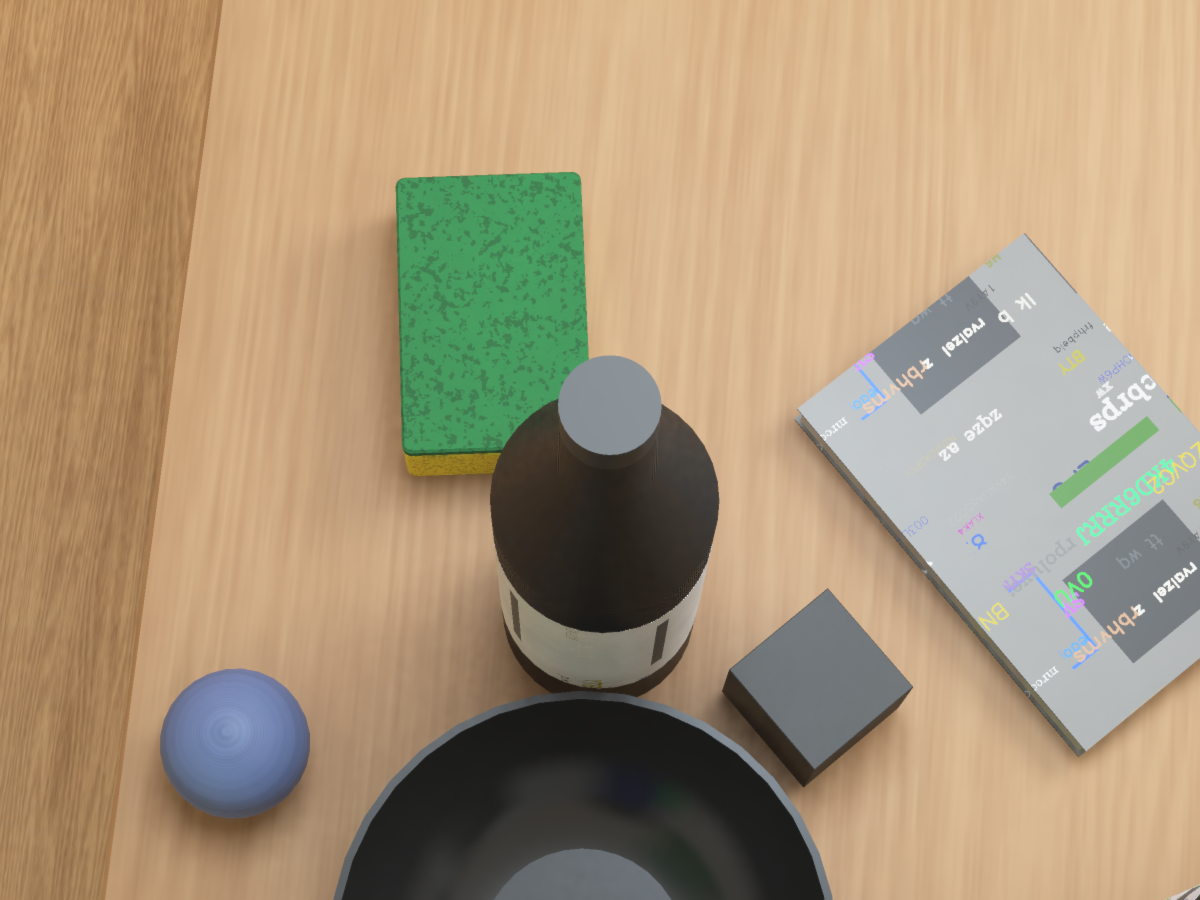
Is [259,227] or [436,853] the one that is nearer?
[436,853]

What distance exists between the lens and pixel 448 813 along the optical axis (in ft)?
3.383

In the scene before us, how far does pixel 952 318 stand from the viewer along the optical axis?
1.090 metres

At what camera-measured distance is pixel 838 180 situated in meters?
1.122

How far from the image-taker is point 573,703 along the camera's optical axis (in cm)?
101.7

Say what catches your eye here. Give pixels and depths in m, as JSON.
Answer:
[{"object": "bottle", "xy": [602, 533], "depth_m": 0.851}, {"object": "ball", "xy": [235, 743], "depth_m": 1.002}]

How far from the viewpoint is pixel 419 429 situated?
1052 millimetres

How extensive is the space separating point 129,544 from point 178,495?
0.625m

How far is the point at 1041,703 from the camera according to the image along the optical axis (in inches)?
41.81

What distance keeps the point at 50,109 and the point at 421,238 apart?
76.7cm

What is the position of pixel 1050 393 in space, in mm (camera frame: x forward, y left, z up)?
(1082, -180, 23)

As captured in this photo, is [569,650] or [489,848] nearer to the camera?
[569,650]

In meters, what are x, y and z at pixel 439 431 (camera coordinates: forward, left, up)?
(1.052, 0.062, 0.007)

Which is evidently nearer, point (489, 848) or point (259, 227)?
point (489, 848)

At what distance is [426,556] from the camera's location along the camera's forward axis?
1.079 meters

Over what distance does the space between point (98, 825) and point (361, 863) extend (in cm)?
68.5

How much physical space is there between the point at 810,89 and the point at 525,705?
0.974 feet

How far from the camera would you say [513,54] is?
1.134m
